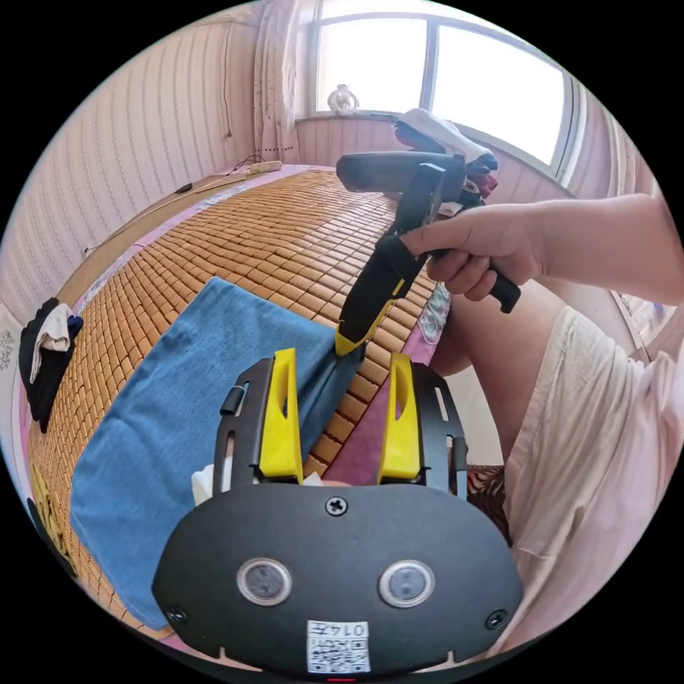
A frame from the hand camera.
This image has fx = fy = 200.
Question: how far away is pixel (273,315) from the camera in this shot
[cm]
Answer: Pixel (273,315) sits about 25.5 cm away.

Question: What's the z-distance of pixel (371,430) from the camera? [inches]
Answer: It's about 7.9 in away.

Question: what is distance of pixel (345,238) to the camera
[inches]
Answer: The depth is 15.1 in.

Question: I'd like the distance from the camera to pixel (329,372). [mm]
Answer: Approximately 212 mm.

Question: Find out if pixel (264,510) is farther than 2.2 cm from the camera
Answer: yes

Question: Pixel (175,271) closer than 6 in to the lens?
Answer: no

